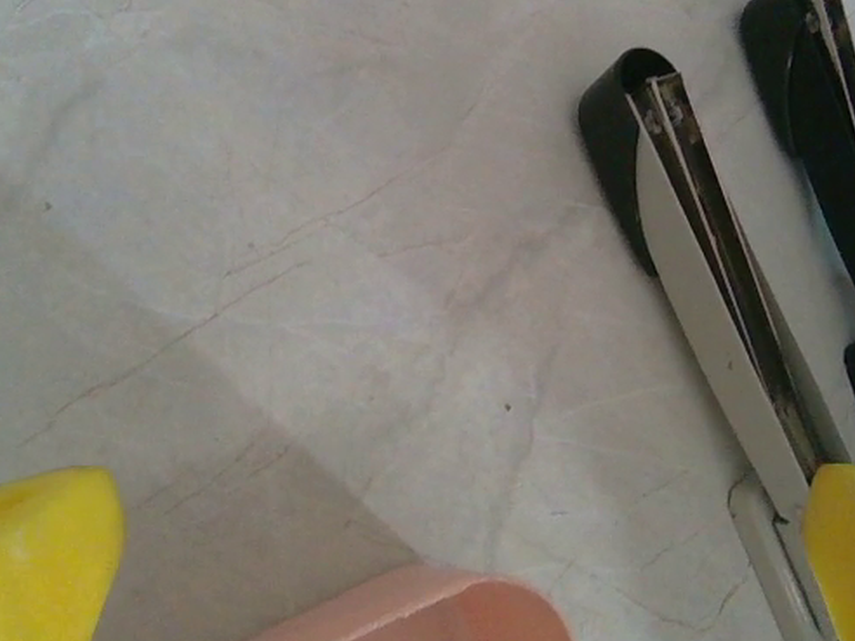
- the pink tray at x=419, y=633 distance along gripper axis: 4.0 cm
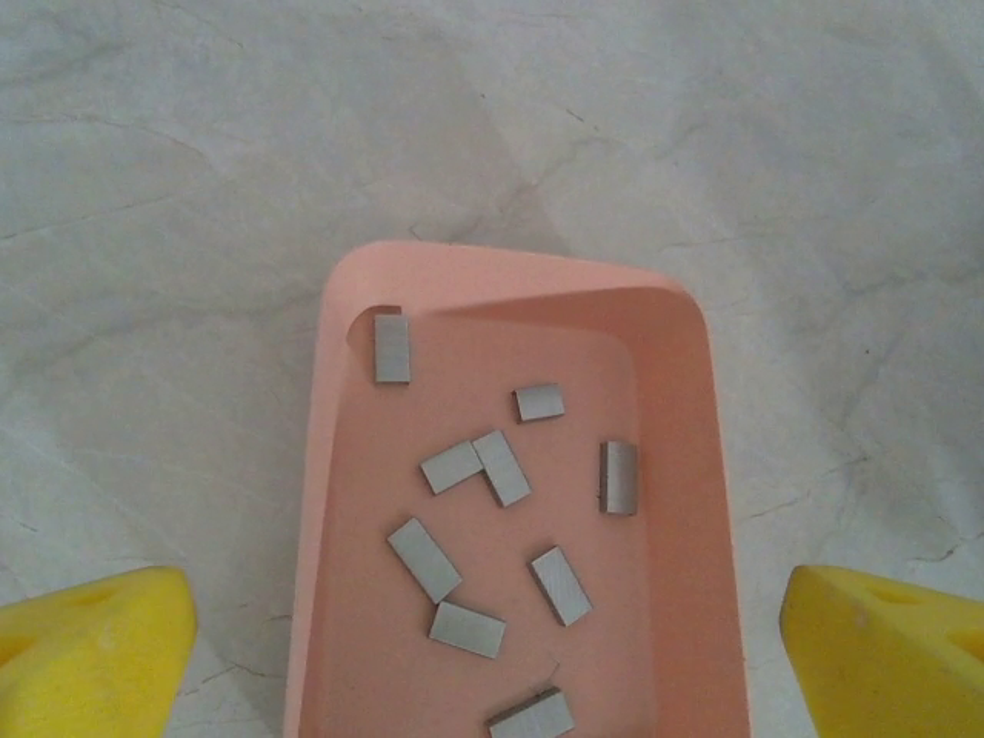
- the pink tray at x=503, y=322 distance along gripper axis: 15.5 cm
